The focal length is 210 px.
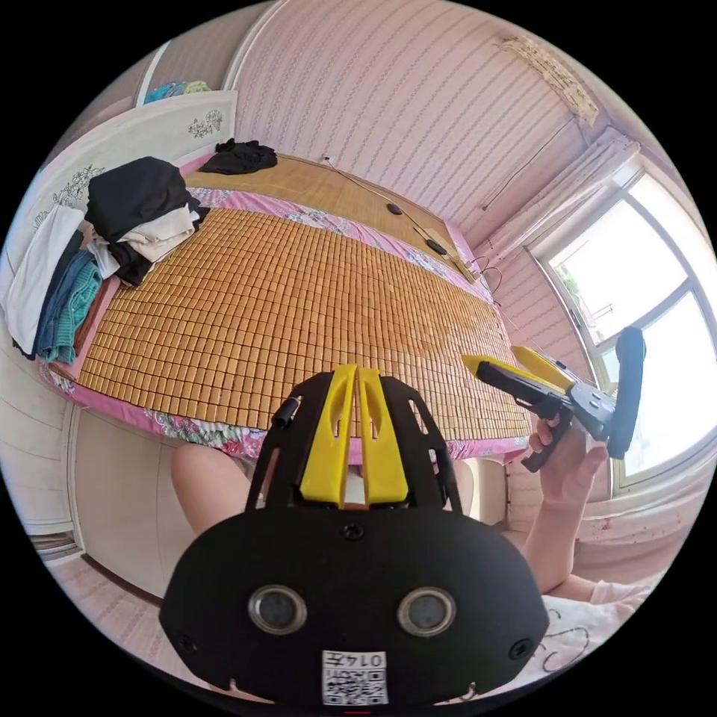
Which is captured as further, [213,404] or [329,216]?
[329,216]

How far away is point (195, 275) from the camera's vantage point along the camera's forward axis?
0.53 m

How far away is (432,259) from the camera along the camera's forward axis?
3.859ft

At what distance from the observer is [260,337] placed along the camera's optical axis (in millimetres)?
554

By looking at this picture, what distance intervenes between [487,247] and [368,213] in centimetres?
146.8

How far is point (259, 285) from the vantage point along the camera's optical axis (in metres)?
0.62

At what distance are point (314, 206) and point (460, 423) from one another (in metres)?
1.28

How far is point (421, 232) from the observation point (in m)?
1.31

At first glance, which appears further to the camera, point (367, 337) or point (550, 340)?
point (550, 340)

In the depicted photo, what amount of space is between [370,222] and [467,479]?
1340mm

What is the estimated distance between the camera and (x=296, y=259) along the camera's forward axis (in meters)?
0.73

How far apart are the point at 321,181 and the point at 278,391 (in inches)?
60.21

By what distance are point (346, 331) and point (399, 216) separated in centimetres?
119.8

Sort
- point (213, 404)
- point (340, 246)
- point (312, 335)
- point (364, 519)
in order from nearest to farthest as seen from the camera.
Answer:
1. point (364, 519)
2. point (213, 404)
3. point (312, 335)
4. point (340, 246)

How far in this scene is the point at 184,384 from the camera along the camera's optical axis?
0.42m

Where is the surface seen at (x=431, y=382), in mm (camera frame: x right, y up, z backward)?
(251, -66, -739)

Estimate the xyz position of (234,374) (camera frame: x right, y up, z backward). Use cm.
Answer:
(-32.9, -2.6, -48.7)

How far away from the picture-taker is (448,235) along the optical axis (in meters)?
1.55

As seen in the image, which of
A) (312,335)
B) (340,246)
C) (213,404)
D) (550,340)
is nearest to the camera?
(213,404)

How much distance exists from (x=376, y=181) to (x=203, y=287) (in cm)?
185.1

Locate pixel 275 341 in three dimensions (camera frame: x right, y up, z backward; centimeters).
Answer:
(-24.7, 6.4, -56.7)

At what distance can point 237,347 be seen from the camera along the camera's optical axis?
1.692 feet
